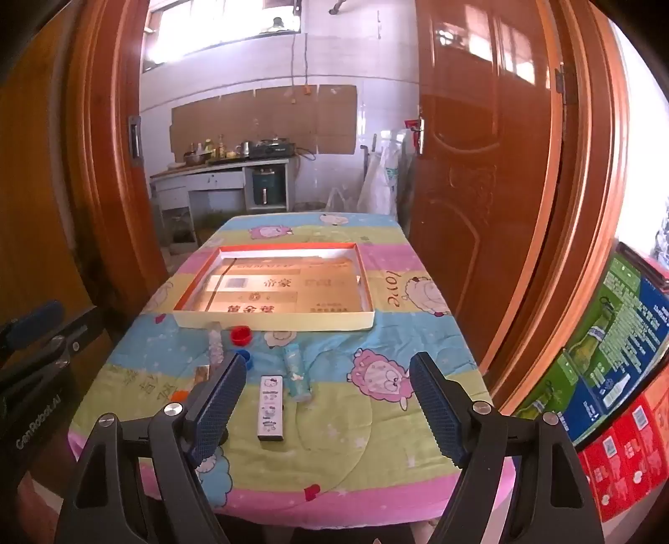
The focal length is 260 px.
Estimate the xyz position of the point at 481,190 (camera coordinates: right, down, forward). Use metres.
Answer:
(0.444, -0.281, 0.626)

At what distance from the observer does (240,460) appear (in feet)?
0.648

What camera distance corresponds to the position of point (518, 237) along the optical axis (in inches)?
19.29

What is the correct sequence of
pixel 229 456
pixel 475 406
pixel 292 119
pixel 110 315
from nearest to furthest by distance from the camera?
1. pixel 475 406
2. pixel 229 456
3. pixel 110 315
4. pixel 292 119

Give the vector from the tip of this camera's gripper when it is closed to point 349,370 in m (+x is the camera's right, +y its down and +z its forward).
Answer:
(0.022, 0.064, 0.169)

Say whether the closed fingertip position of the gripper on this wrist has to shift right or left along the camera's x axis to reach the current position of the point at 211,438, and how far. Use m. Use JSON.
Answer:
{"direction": "left", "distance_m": 0.041}

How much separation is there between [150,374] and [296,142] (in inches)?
87.80

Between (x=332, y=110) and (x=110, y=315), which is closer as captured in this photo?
(x=110, y=315)

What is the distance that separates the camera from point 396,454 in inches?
8.09

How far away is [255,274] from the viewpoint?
48.0cm

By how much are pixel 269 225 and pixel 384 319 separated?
49.2 cm

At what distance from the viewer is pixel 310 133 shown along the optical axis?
6.480 feet

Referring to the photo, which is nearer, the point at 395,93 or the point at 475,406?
the point at 475,406

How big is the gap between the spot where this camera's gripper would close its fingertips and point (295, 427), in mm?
154

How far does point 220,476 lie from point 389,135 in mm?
2444

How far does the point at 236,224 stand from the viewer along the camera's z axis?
756mm

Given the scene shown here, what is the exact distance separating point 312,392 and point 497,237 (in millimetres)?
612

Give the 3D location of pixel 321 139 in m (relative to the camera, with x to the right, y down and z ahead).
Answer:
(-0.072, -1.292, 2.004)

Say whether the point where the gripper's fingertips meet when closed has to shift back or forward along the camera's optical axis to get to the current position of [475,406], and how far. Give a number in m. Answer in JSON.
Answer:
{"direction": "back", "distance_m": 0.060}

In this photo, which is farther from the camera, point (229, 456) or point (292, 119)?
point (292, 119)

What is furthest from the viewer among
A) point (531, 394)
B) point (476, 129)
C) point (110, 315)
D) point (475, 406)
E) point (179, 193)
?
point (179, 193)

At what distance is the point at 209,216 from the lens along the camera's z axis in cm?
209.4

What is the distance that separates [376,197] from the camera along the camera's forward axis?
1.565m

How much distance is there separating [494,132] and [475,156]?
0.125 meters

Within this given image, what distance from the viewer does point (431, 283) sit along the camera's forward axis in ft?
1.536

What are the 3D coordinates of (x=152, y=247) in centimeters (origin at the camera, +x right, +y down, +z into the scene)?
(-35.1, -7.8, 42.0)

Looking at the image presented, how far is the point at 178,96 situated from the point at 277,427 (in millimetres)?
2845
